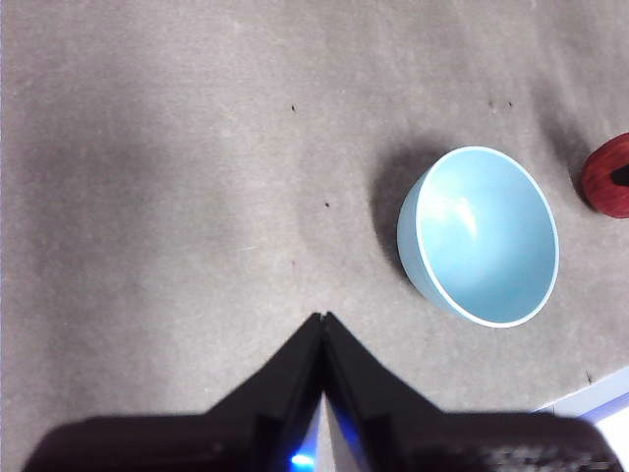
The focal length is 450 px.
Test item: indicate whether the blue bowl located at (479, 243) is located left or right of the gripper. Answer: Right.
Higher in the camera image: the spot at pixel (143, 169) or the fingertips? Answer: The spot at pixel (143, 169).
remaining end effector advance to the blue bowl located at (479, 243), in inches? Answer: ~8.3 in.
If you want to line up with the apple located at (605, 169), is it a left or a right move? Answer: Right.
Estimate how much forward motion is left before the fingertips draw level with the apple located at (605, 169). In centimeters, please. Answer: ~27.6 cm.
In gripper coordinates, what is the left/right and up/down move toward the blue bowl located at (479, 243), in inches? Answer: Right by 4.8 in and down by 2.2 in.
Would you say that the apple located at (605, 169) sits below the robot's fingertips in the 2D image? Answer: No.
